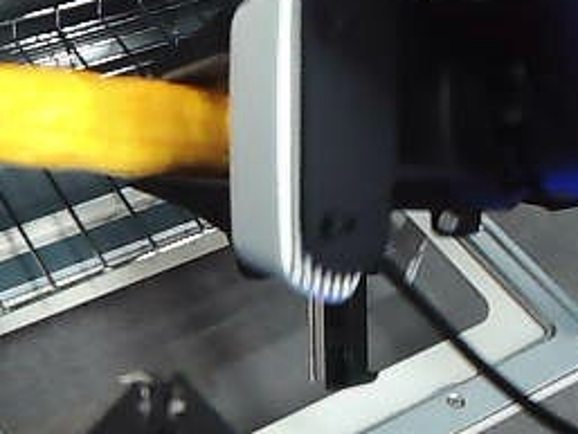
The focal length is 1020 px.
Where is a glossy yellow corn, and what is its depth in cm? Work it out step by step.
Location: (25, 115)
Edge pixels: (66, 168), (76, 70)
Size in the image = sqrt((76 - 66)^2 + (168 - 70)^2) = 99 px
True size: about 2.4 cm
Distance from the camera = focal length * true size / size in the image = 1020 * 2.4 / 99 = 24.7 cm
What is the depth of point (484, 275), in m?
0.519
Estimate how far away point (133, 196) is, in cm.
47.6
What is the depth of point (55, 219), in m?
0.460
